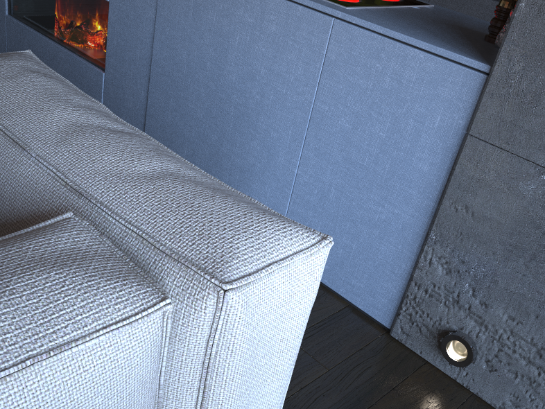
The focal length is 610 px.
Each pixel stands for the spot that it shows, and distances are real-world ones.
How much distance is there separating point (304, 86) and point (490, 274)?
2.52 ft

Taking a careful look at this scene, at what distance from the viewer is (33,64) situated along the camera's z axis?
1.45 meters

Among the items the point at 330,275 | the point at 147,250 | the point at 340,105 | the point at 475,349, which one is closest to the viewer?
the point at 147,250

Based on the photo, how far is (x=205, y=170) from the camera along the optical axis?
2.30 meters

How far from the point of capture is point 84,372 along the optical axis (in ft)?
2.40

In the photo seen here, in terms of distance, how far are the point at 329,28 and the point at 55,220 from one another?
112 centimetres

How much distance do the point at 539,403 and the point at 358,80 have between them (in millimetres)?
983

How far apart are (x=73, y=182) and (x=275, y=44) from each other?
3.44 feet

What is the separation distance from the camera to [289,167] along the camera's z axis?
201 cm

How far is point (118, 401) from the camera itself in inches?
31.2

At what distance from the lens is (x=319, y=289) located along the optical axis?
202 cm

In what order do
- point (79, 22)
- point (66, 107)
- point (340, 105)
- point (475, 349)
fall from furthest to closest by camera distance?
point (79, 22) > point (340, 105) > point (475, 349) > point (66, 107)

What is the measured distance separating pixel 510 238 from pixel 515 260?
0.06 metres

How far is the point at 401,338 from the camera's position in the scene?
1847 millimetres

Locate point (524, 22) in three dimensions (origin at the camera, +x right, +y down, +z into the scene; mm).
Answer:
(563, -407, 1411)

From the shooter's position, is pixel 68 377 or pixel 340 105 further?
pixel 340 105

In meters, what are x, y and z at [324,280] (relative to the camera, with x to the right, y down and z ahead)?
(0.17, 0.25, 2.02)

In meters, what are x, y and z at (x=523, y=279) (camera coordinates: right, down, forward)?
(0.62, 0.19, 1.55)

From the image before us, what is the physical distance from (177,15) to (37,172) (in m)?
1.27

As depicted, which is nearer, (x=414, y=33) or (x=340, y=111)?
(x=414, y=33)

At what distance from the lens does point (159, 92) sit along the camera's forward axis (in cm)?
238

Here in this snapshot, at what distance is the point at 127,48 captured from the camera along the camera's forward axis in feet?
8.07

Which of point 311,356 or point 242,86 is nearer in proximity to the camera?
point 311,356
